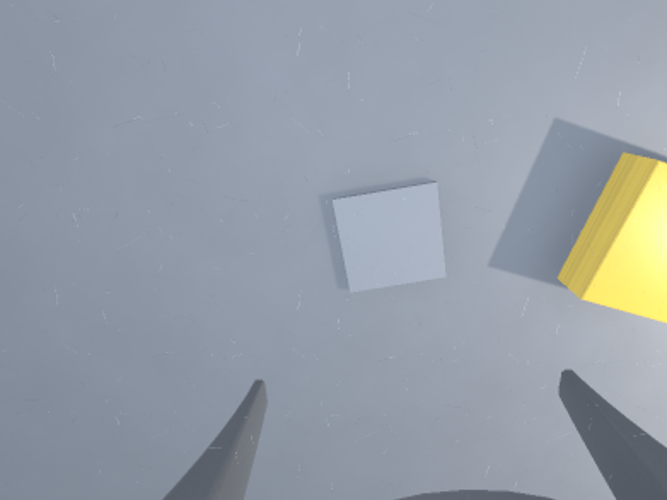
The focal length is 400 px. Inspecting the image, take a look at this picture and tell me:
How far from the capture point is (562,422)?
0.37 m

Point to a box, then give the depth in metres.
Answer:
[652,238], 0.262 metres

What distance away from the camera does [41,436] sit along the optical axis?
39.4 centimetres

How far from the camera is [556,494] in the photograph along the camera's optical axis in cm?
40.9

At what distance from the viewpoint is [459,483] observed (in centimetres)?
40.6

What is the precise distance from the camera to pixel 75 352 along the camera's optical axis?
35.9 cm

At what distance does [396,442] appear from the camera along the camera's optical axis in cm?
38.8

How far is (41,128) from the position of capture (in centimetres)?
29.1

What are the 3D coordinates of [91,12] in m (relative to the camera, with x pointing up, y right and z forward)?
(0.148, -0.148, 0.263)

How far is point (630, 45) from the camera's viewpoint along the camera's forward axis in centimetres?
25.2

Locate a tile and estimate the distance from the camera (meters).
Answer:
[391, 236], 0.304 meters

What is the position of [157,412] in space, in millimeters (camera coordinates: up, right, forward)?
(-147, -155, 381)
